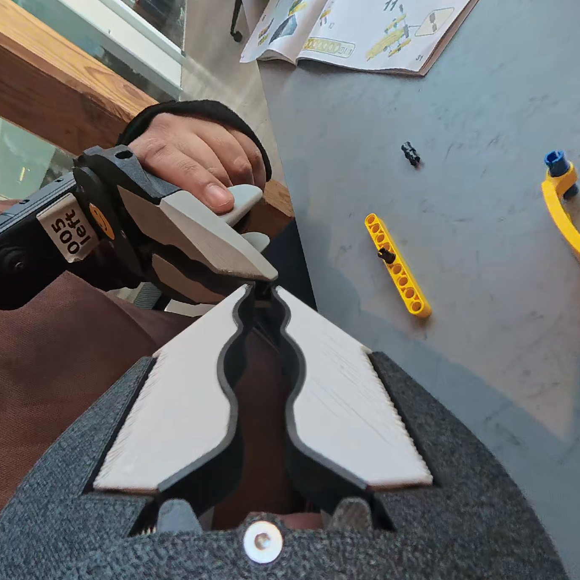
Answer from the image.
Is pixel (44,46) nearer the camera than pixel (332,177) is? no
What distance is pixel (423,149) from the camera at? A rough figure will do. 205 mm
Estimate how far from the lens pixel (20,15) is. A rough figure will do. 775 mm
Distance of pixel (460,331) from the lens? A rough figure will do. 152 mm
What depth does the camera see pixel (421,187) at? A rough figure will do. 196 mm
